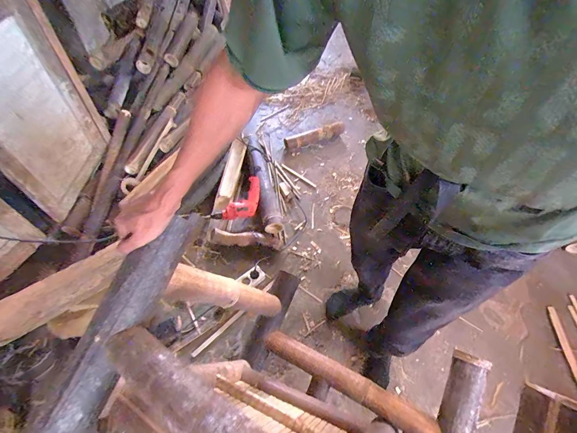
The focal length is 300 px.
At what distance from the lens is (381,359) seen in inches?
41.06

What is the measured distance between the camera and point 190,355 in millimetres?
1014

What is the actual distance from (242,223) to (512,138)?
3.771ft

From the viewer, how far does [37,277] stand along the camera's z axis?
3.560ft

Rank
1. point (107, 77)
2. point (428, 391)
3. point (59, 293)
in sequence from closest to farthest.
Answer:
point (59, 293) < point (428, 391) < point (107, 77)

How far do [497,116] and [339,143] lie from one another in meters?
1.447

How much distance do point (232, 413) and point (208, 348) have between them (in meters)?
0.730

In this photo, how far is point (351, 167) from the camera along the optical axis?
1547mm

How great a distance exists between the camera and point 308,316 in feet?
3.622

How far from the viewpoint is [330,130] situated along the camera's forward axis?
1.628m

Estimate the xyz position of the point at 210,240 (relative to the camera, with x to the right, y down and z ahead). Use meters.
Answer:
(-0.320, 0.098, 1.229)

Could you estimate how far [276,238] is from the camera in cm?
127.8

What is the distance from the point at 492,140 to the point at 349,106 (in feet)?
5.524

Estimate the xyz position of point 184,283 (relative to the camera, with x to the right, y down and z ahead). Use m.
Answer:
(-0.191, 0.123, 0.551)

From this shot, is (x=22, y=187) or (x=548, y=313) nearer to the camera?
(x=22, y=187)

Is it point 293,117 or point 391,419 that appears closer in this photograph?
point 391,419

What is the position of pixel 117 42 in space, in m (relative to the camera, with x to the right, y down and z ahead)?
(-0.924, -0.937, 1.621)

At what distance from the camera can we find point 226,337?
3.475ft

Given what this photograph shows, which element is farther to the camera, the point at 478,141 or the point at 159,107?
the point at 159,107

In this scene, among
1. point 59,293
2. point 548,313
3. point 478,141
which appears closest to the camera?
point 478,141

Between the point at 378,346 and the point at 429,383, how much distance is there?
18.7 centimetres

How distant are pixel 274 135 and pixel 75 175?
93.2cm

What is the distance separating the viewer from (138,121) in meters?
1.524
